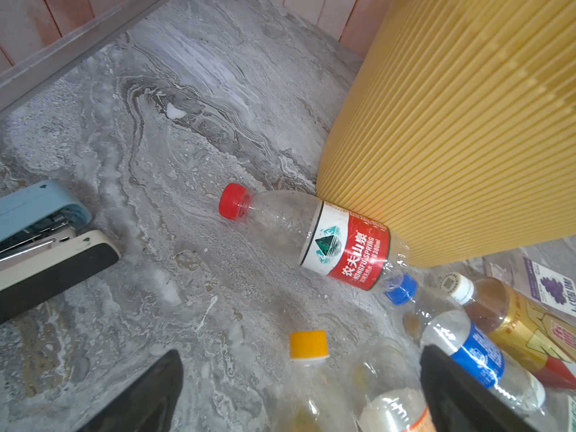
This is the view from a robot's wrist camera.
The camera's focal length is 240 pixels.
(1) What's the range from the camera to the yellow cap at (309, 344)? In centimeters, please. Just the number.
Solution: 18.1
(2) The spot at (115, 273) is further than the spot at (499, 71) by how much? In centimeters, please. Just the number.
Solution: 9.6
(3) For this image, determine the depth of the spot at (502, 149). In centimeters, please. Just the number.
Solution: 13.2
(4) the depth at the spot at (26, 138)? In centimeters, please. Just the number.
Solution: 22.8
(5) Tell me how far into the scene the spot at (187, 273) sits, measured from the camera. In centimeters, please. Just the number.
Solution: 22.0
